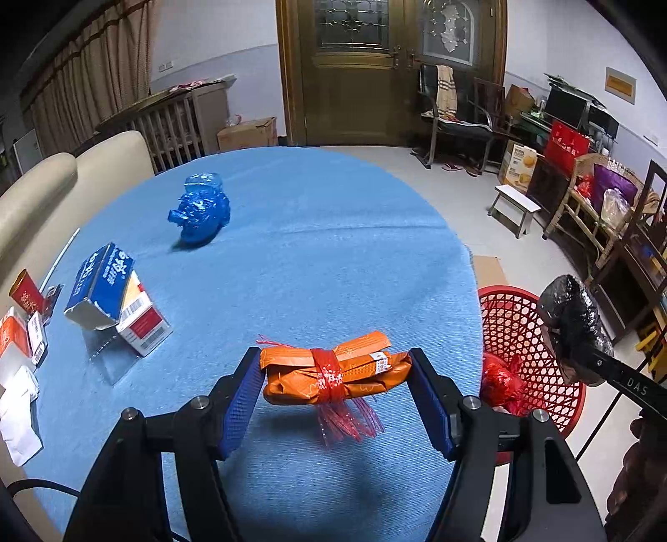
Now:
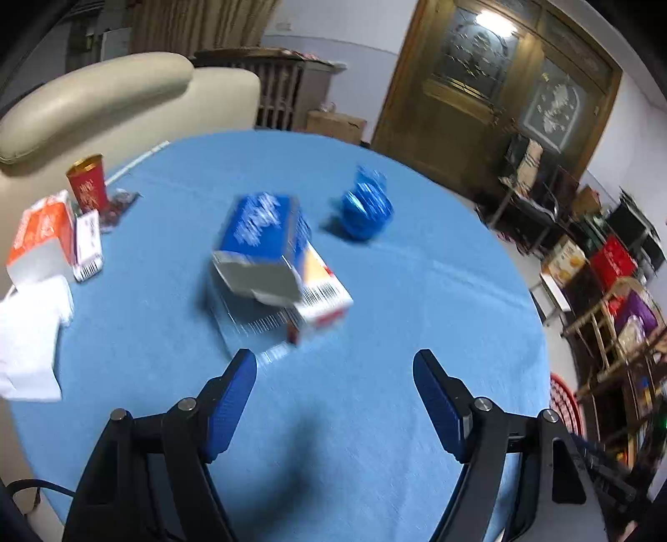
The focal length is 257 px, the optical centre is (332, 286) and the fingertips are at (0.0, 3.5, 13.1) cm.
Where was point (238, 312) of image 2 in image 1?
[106, 345]
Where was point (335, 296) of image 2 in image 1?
[140, 306]
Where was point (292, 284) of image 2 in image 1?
[99, 313]
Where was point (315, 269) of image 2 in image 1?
[131, 292]
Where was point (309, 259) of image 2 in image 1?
[129, 285]
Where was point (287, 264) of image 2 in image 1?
[88, 302]
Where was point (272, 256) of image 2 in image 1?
[81, 299]
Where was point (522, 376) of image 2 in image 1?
[414, 310]
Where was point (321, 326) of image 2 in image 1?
[143, 334]
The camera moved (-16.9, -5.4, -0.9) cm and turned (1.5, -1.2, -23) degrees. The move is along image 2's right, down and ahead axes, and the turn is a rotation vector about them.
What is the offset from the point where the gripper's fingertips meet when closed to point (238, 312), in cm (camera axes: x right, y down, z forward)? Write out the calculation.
In image 1: (106, 345)
Lens distortion: too large to triangulate
Depth by eye ~ 17.4 cm
Right of the camera ~ -6.7 cm
Down from the camera ~ 1.9 cm
Offset = (right, down, depth) - fingertips = (-6.7, 1.9, 17.4) - (0.0, 3.5, 13.1) = (-6.7, -1.6, 4.3) cm
Between the fingers? no
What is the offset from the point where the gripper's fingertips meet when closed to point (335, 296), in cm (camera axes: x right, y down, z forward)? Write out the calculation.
In image 1: (140, 306)
Lens distortion: too large to triangulate
Depth by eye ~ 19.8 cm
Right of the camera = (x - centre x) * depth / focal length = (335 - 332) * 19.8 / 257 = 0.2 cm
Down from the camera = (y - centre y) * depth / focal length = (296 - 286) * 19.8 / 257 = 0.8 cm
Offset = (right, down, depth) - fingertips = (0.2, 0.8, 19.8) - (0.0, 3.5, 13.1) = (0.2, -2.7, 6.7) cm
Between the fingers? no
